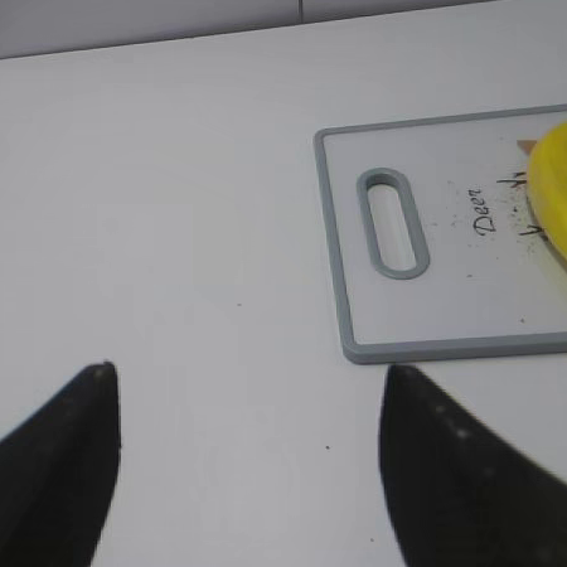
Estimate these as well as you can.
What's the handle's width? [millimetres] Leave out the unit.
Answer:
42
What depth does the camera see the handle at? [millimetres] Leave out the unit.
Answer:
491
